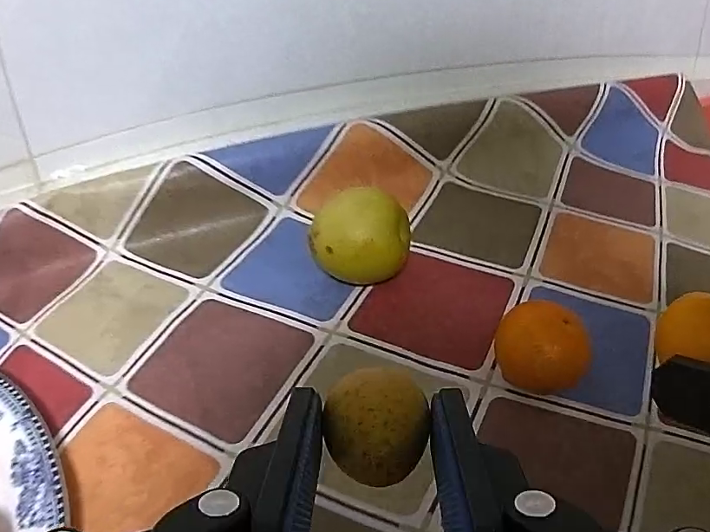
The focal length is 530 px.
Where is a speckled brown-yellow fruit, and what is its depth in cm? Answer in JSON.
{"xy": [378, 426], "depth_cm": 11.0}
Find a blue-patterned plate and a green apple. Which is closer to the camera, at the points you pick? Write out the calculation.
Blue-patterned plate: pixel (31, 444), depth ≈ 18.1 cm
Green apple: pixel (362, 236), depth ≈ 24.8 cm
Comparison: 18.1 < 24.8
Answer: blue-patterned plate
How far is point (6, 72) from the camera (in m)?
0.232
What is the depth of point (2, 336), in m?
0.239
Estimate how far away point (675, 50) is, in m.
0.425
